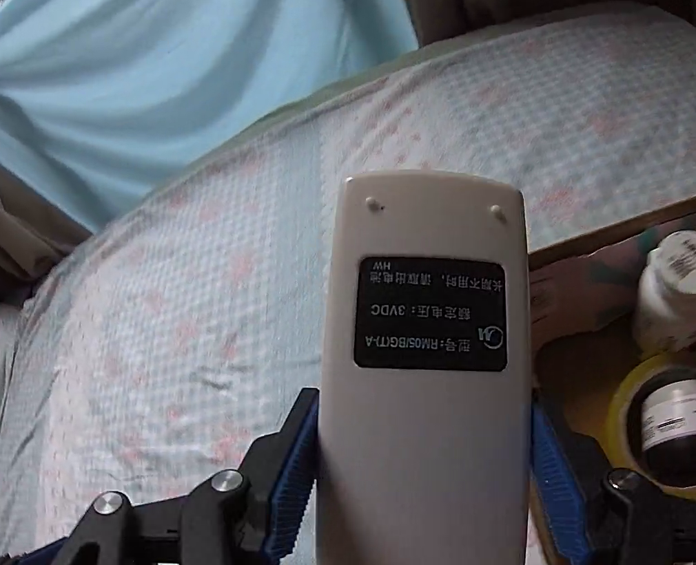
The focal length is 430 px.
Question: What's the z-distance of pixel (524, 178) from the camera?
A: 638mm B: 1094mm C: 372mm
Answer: C

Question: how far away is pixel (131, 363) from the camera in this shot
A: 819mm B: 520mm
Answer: B

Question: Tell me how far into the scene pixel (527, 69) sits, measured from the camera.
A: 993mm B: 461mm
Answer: B

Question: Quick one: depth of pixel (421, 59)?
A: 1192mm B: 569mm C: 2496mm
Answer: B

